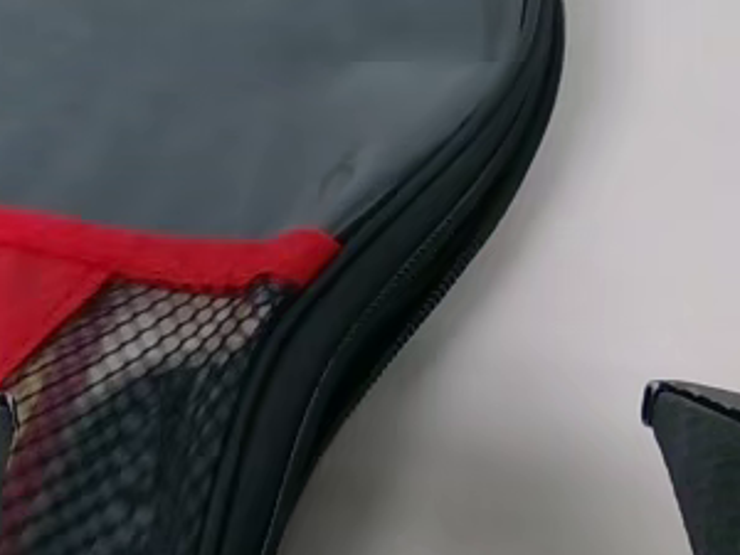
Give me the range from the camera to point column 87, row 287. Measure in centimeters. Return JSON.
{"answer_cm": 17.2}
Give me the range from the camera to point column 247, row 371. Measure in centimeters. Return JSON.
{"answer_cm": 15.8}
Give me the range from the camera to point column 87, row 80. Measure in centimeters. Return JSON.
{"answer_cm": 21.5}
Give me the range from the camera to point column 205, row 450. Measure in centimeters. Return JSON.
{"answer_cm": 15.3}
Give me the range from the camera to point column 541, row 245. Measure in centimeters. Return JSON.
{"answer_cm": 19.3}
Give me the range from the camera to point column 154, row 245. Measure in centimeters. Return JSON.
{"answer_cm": 17.4}
